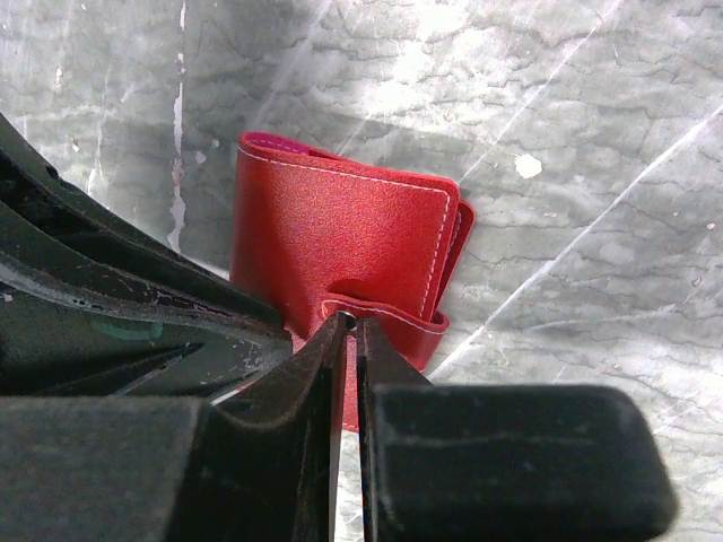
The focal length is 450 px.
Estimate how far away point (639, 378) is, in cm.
15.5
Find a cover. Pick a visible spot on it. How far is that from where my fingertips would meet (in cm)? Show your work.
Where the fingertips would meet: at (360, 318), depth ~ 14.9 cm
Cover: at (340, 237), depth ~ 13.9 cm
Forward = object depth - fingertip depth = 13.9 - 14.9 = -1.0 cm
Right of the fingertips ~ -0.6 cm
Down from the fingertips ~ -2.6 cm
Distance = sqrt(forward**2 + right**2 + down**2) = sqrt((-1.0)**2 + (-0.6)**2 + (-2.6)**2) = 2.8 cm
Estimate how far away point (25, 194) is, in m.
0.11
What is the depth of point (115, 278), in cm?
9.7
